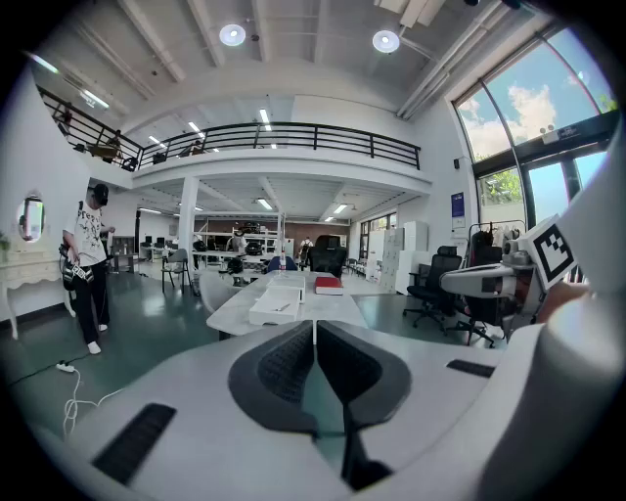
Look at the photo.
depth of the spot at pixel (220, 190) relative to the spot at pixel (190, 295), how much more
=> Just about 1.74 m.
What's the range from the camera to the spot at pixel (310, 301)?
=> The depth is 0.77 m.
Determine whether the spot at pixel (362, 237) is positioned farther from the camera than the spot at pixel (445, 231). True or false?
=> true
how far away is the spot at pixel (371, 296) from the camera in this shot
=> I'd say 3.00 m.
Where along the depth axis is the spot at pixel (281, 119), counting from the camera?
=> Roughly 4.26 m from the viewpoint.
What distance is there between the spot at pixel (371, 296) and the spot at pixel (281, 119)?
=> Straight line: 6.34 m.
